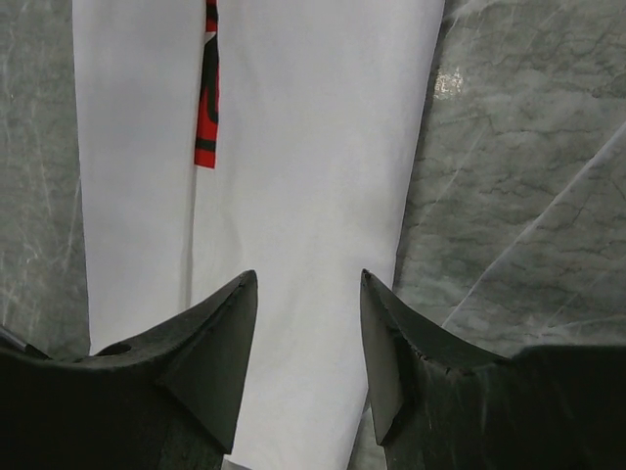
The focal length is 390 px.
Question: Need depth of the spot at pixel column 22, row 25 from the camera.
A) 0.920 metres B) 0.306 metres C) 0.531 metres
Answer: B) 0.306 metres

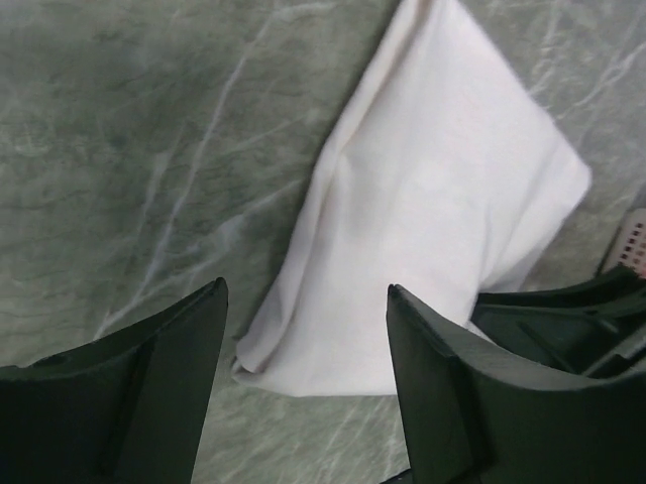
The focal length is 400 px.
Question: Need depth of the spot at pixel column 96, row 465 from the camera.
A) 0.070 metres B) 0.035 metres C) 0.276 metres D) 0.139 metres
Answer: A) 0.070 metres

